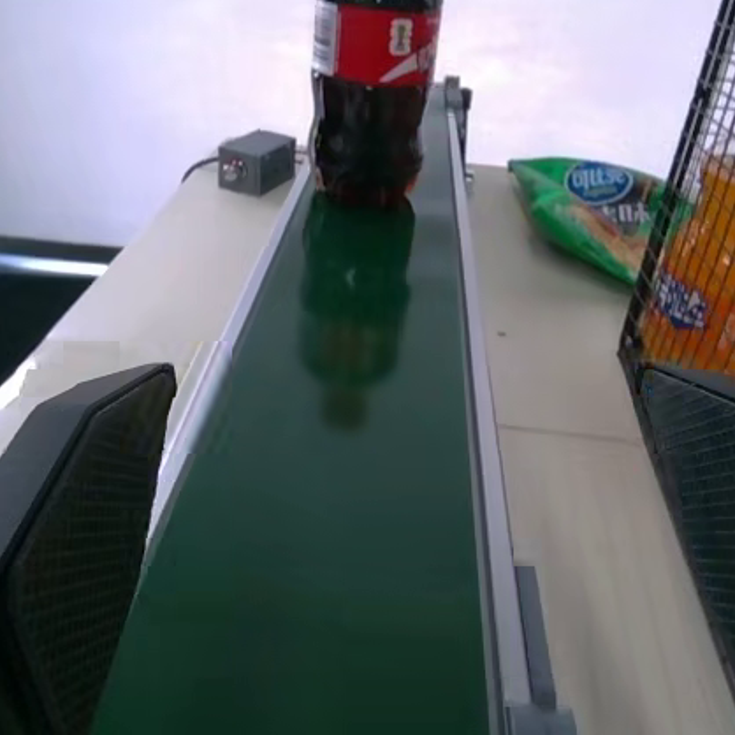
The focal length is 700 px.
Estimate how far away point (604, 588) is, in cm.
25.6
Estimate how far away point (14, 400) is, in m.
0.35
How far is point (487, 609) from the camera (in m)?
0.15
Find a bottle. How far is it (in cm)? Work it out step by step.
Pixel: (377, 14)
Edges: (315, 42), (434, 50)
Size in pixels = √((434 - 315)² + (50 - 42)²) = 119 px
Real size ≈ 5.7 cm
Depth = focal length · real size / size in pixels = 700 · 5.7 / 119 = 33.5 cm
